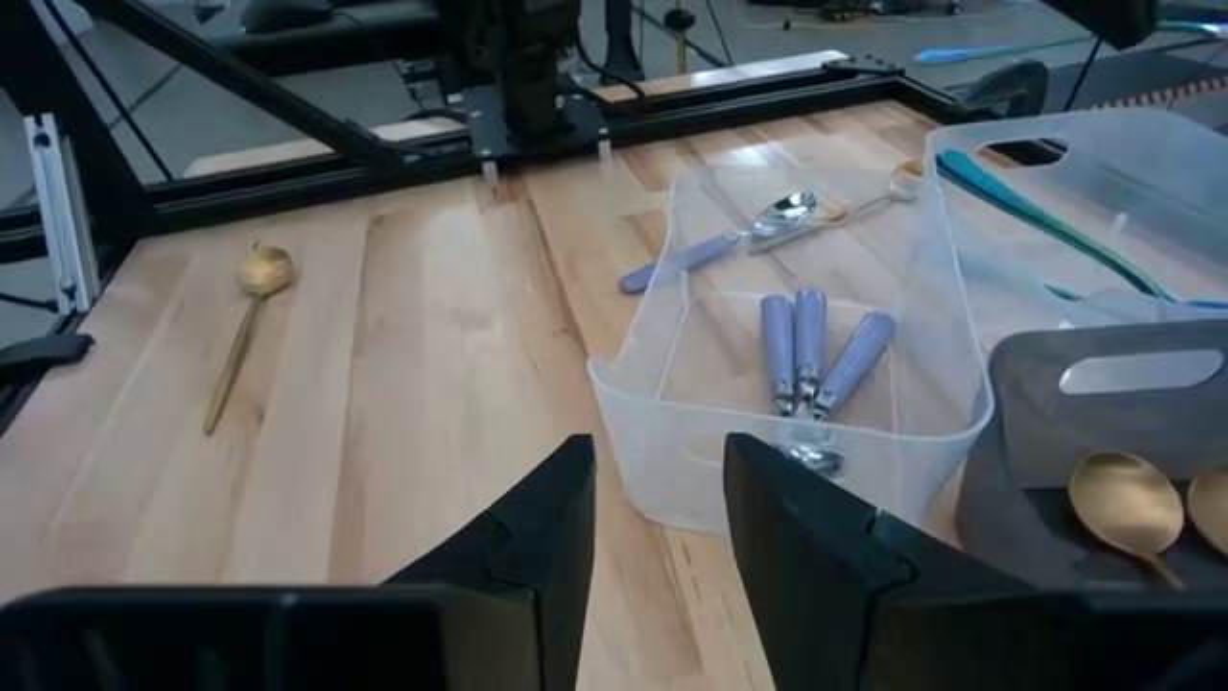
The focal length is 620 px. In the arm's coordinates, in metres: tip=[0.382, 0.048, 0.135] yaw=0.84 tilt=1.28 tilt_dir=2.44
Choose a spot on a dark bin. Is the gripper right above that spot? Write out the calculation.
Dark bin: at (1111, 375)
Going straight down, the gripper lands: below the image
Error right in the image ≈ 0.175 m
Error up in the image ≈ 0.106 m
Image right, in the arm's axes = (cos(yaw), sin(yaw)) = (cos(0.84), sin(0.84)) = (0.667, 0.745)
Image up, in the arm's axes = (-sin(yaw), cos(yaw)) = (-0.745, 0.667)
Move = error right * image right + error up * image up = 0.175 * (0.667, 0.745) + 0.106 * (-0.745, 0.667) = (0.038, 0.201) m
Goal = tip + move = (0.382, 0.048) + (0.038, 0.201) = (0.420, 0.249) m
Distance to move = sqrt(0.038^2 + 0.201^2) = 0.205 m
Lined up (within 0.02 m)? 0.205 >= 0.02, so no
